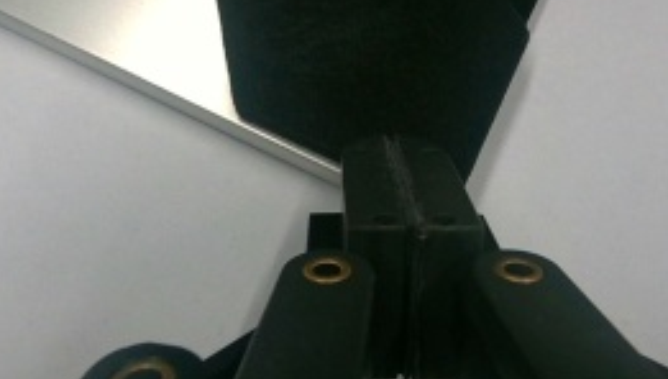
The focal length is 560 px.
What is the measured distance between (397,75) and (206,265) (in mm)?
54

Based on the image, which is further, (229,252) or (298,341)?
(229,252)

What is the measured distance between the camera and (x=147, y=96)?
0.121 meters

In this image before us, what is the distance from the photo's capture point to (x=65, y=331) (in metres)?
0.099

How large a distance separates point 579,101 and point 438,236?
0.229 ft

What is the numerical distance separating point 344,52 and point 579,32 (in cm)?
6.1

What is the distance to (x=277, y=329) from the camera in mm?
64

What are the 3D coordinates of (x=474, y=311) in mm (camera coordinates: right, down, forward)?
(19, 16, 72)

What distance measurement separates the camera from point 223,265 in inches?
4.16

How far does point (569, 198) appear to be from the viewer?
115 mm

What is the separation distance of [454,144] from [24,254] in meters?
0.084

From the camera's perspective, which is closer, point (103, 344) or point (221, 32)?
point (103, 344)

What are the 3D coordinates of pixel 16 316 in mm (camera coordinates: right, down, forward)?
(-56, 23, 100)

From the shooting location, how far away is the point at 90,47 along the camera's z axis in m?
0.125

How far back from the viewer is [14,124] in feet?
0.381

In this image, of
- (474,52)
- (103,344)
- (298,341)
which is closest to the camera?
(298,341)

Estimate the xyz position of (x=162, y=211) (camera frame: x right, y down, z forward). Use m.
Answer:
(-0.033, 0.004, 0.110)

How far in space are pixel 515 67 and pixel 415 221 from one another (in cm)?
6.3

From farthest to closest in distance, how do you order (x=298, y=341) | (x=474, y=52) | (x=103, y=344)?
1. (x=474, y=52)
2. (x=103, y=344)
3. (x=298, y=341)

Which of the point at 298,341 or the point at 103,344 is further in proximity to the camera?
the point at 103,344

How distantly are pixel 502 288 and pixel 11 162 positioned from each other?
0.319 ft

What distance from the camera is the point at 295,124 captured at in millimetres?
108

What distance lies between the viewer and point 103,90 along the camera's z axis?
0.121m
